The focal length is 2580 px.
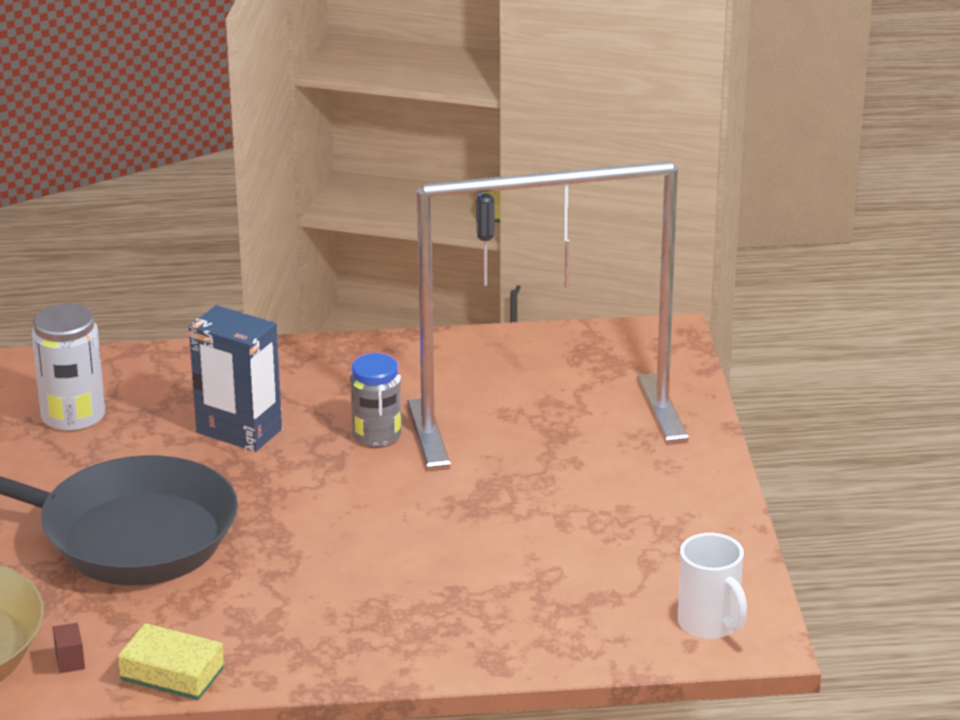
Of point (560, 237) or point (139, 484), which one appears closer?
point (139, 484)

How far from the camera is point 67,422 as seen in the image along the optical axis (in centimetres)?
336.6

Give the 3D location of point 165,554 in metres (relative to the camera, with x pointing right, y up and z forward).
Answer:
(-0.383, -0.237, 3.137)

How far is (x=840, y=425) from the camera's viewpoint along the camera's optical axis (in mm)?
4889

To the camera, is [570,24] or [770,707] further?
[770,707]

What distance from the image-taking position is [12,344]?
5.16 metres

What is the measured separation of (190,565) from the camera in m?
3.09

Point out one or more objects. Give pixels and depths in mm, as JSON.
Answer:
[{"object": "pan", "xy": [135, 517], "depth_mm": 3204}, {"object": "jar", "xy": [375, 400], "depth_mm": 3299}]

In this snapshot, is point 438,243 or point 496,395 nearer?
point 496,395

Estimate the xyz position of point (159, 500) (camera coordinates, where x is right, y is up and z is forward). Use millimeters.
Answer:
(-403, -177, 3236)

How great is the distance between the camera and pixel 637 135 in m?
3.79

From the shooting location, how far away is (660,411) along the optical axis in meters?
3.39

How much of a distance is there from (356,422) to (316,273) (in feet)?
2.84

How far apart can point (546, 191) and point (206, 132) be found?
82.76 inches

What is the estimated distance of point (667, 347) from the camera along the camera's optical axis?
335.2cm

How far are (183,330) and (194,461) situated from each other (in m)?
1.99

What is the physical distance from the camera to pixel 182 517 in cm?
320.4

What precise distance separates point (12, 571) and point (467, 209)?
4.106 feet
